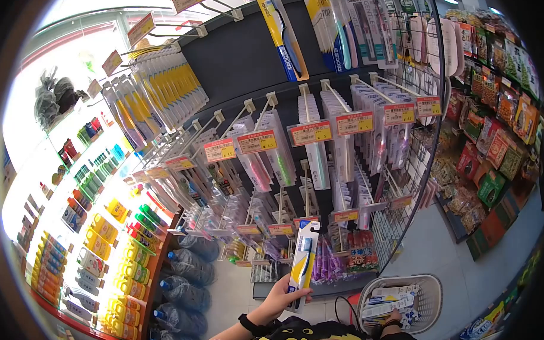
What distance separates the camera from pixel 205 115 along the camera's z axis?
0.610m

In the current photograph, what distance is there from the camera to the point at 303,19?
15.35 inches

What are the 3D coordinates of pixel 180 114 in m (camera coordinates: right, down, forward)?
(-0.254, -0.153, 0.444)

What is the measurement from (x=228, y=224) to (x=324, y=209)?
2.300 ft

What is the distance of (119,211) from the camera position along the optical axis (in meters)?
0.968

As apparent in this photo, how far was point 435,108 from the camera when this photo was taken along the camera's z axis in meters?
0.237

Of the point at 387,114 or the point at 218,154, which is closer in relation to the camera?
the point at 387,114

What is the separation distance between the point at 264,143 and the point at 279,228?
0.996 feet

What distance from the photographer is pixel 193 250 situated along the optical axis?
134.1cm

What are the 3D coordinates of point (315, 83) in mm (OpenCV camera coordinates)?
(134, -268, 511)

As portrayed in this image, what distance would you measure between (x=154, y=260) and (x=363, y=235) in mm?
1576

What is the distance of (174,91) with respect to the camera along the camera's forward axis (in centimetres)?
42.2

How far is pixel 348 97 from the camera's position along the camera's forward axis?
0.505 meters

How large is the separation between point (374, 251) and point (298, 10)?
3.995ft

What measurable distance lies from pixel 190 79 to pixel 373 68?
0.594 meters

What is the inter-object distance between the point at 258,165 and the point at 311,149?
0.514 ft

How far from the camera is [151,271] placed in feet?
3.399

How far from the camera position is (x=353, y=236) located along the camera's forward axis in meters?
1.019

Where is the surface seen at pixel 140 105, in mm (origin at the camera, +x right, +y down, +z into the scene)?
(-393, -192, 414)
